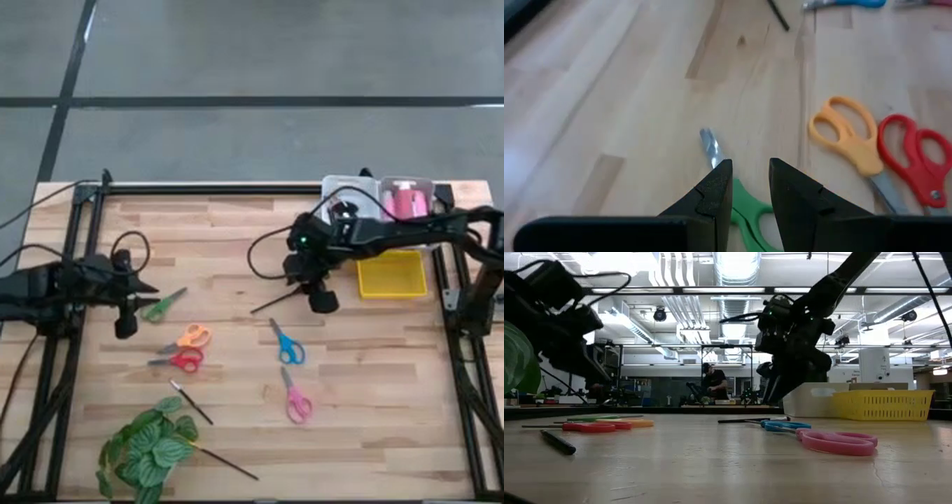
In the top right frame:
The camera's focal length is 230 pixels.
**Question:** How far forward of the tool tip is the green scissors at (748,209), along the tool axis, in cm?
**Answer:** 4 centimetres or so.

